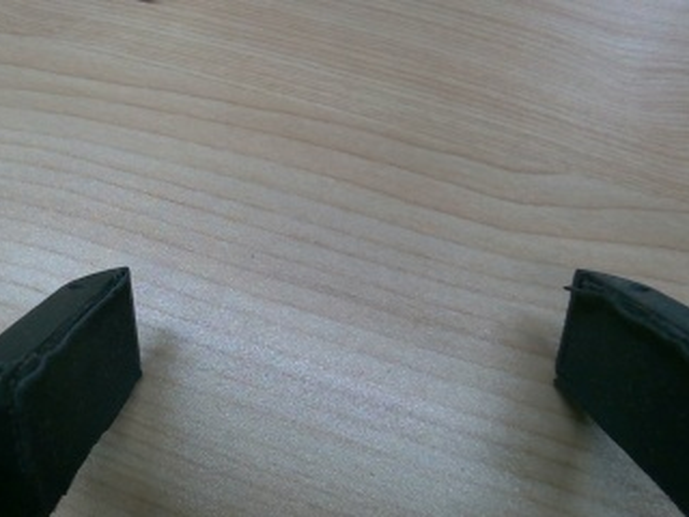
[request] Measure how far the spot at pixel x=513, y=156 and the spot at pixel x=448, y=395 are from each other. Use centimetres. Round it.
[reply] roughly 7 centimetres
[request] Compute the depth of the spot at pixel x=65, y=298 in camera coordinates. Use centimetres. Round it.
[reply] roughly 7 centimetres
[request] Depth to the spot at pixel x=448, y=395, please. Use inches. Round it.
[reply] roughly 4 inches
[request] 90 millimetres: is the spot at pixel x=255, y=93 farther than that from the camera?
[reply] yep
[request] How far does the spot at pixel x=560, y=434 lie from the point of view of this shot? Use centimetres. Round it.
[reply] roughly 10 centimetres
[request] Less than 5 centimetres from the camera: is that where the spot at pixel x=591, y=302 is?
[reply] nope
